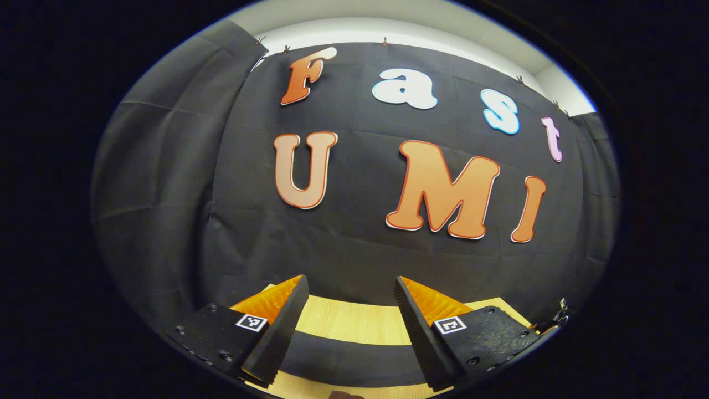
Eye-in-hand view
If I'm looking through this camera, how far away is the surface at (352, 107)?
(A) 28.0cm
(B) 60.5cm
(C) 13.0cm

B

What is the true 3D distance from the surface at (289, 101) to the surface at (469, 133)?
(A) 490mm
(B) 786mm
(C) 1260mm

B

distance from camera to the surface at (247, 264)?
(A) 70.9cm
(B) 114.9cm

A

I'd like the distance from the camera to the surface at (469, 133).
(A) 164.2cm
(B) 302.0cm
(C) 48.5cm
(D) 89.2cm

C

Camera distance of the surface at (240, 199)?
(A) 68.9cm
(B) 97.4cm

A

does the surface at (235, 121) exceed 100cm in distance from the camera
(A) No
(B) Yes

A

